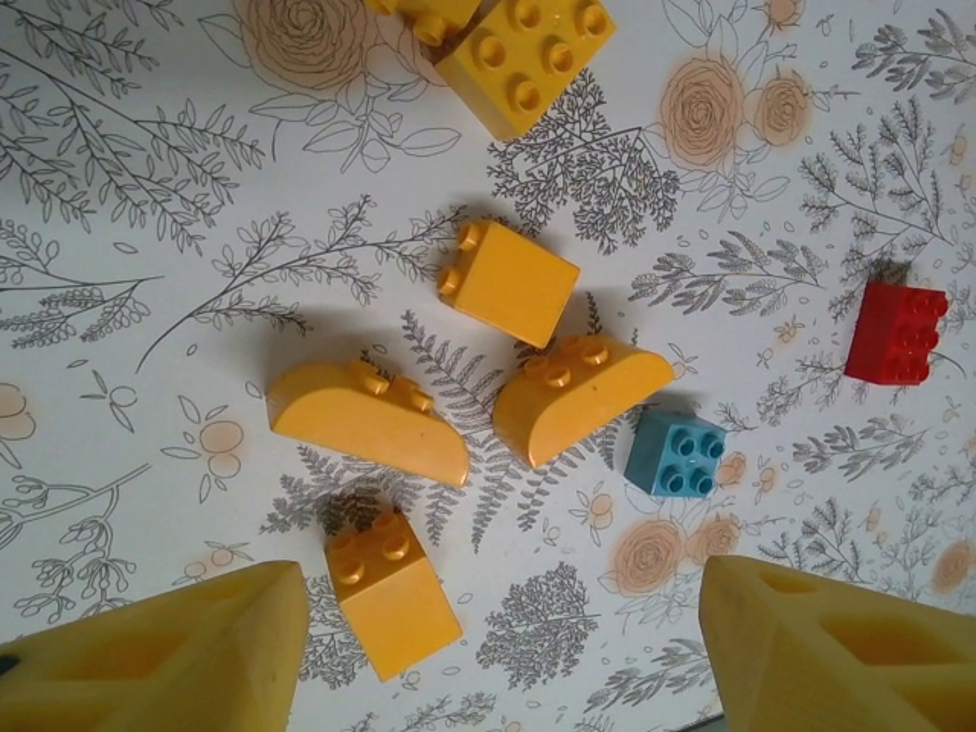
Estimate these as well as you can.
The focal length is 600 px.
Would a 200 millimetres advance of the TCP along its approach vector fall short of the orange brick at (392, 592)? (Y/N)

N.

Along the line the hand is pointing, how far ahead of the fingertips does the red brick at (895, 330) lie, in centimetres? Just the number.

19.1

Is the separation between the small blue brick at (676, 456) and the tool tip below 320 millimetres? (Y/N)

Y.

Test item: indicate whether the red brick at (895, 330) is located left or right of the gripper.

right

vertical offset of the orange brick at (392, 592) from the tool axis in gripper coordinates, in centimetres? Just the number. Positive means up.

-7.9

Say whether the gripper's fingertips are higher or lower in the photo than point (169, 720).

Higher.

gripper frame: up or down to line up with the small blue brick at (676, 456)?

down

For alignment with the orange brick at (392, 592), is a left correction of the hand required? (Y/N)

Y.

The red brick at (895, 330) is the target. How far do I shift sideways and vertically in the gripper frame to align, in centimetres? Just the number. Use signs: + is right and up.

18.9, -3.5

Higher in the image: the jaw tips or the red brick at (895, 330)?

The red brick at (895, 330).

